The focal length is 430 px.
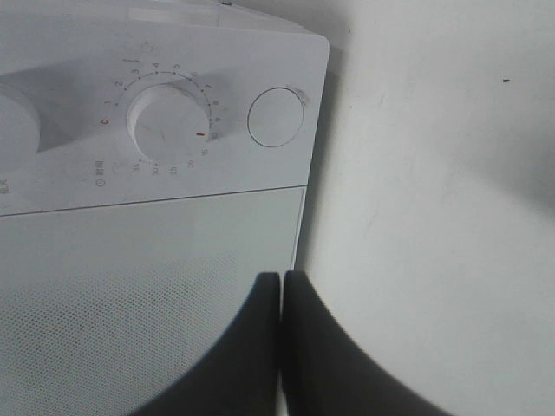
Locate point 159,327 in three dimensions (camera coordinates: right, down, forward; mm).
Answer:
(-75, 87, 278)

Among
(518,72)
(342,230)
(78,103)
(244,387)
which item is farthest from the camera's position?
(342,230)

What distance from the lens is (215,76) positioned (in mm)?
223

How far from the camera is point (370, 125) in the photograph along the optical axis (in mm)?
230

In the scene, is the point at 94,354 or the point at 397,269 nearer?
the point at 397,269

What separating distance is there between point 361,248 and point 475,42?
0.122 metres

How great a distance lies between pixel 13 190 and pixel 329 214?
172 mm

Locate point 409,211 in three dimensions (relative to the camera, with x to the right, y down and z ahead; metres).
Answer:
(0.062, 0.010, 0.205)

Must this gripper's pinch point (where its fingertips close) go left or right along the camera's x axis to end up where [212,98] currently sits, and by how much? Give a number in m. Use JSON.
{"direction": "left", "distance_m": 0.034}

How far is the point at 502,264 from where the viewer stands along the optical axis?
0.160m

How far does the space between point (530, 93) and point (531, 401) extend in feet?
0.352

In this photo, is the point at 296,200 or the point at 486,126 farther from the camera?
the point at 296,200

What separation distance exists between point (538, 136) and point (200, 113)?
5.62 inches

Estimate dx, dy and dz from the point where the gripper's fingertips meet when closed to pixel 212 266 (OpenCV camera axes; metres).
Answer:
(-0.041, 0.017, 0.155)

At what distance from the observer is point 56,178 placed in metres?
0.213

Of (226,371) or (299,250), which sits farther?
(299,250)

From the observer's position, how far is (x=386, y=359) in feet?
0.752

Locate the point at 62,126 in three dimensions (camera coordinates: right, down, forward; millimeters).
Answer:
(-100, -30, 204)

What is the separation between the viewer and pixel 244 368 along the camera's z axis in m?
0.072

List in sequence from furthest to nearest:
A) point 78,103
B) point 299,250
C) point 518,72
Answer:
point 299,250
point 78,103
point 518,72

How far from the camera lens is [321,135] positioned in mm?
279

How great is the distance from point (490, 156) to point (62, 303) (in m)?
0.227

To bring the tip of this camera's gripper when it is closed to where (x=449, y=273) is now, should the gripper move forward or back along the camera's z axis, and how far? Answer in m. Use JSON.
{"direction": "forward", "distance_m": 0.064}

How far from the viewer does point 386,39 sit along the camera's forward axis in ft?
0.705

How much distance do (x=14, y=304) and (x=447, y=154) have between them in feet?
0.751

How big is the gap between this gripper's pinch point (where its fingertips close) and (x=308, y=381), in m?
0.052

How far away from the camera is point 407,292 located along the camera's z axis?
0.210 metres
